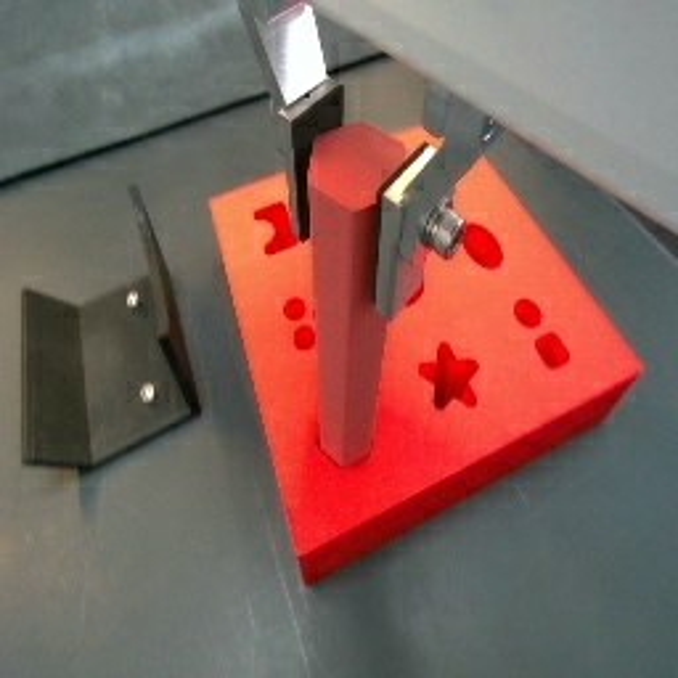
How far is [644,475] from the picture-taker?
0.275 meters

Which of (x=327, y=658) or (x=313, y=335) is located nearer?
(x=327, y=658)

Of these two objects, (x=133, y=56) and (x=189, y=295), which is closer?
(x=189, y=295)

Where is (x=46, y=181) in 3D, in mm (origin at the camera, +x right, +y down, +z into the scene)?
(-301, -125, 433)

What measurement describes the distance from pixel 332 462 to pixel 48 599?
0.187 meters

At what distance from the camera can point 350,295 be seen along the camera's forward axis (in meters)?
0.140

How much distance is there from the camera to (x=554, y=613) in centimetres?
24.0

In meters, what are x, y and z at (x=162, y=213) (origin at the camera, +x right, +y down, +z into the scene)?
(-0.166, -0.093, 0.406)

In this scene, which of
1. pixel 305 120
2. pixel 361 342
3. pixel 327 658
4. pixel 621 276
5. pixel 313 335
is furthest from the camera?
pixel 621 276

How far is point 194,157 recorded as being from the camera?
17.44 inches

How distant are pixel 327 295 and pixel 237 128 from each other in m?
0.372

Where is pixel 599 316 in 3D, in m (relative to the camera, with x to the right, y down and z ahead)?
(0.180, -0.011, 0.275)

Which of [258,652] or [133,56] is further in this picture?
[133,56]

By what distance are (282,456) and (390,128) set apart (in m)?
0.330

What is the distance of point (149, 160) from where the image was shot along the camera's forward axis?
1.457 feet

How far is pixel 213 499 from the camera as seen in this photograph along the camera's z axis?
0.276 m

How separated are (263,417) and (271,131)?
299mm

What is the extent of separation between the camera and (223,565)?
0.844 ft

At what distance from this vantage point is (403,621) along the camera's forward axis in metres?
0.240

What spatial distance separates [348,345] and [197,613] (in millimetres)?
173

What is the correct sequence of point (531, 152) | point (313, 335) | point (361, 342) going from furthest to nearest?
point (531, 152), point (313, 335), point (361, 342)

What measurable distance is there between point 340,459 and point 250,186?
200 millimetres

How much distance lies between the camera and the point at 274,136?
456 millimetres
